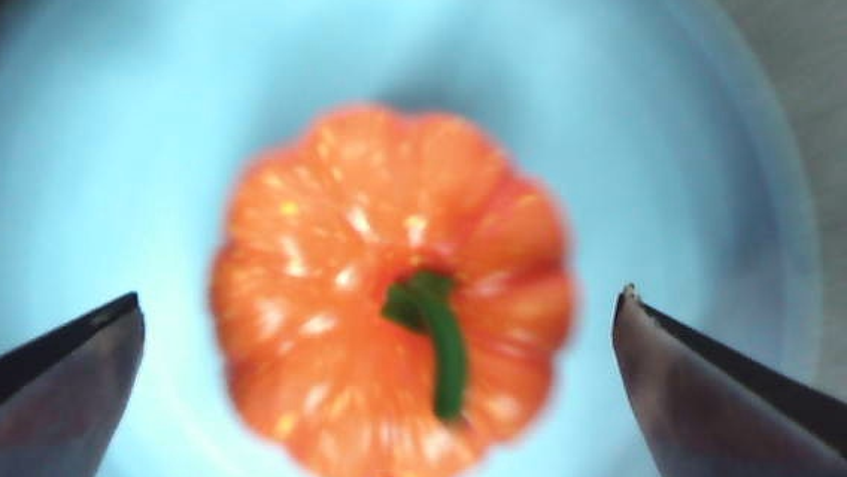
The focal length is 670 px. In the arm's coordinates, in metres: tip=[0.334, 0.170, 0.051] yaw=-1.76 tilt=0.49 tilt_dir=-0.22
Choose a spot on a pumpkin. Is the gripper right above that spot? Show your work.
Pumpkin: pixel (392, 289)
Going straight down, the gripper lands at: (381, 311)
Offset right in the image: about 0.001 m
Offset up in the image: about 0.004 m
Image right, in the arm's axes = (cos(yaw), sin(yaw)) = (cos(-1.76), sin(-1.76)) = (-0.188, -0.982)
Image up, in the arm's axes = (-sin(yaw), cos(yaw)) = (0.982, -0.188)
Move = offset right * image right + offset up * image up = 0.001 * (-0.188, -0.982) + 0.004 * (0.982, -0.188) = (0.004, -0.002) m
Goal = tip + move = (0.334, 0.170) + (0.004, -0.002) = (0.338, 0.168) m
Distance to move = sqrt(0.004^2 + (-0.002)^2) = 0.004 m
Lined up (within 0.02 m)? 0.004 < 0.02, so yes
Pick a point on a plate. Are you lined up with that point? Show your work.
Plate: pixel (118, 124)
Going straight down, the gripper lands at: (381, 311)
Offset right in the image: about -0.066 m
Offset up in the image: about 0.043 m
Image right, in the arm's axes = (cos(yaw), sin(yaw)) = (cos(-1.76), sin(-1.76)) = (-0.188, -0.982)
Image up, in the arm's axes = (-sin(yaw), cos(yaw)) = (0.982, -0.188)
Move = offset right * image right + offset up * image up = -0.066 * (-0.188, -0.982) + 0.043 * (0.982, -0.188) = (0.055, 0.057) m
Goal = tip + move = (0.334, 0.170) + (0.055, 0.057) = (0.389, 0.227) m
Distance to move = sqrt(0.055^2 + 0.057^2) = 0.079 m
Lined up (within 0.02 m)? 0.079 >= 0.02, so no
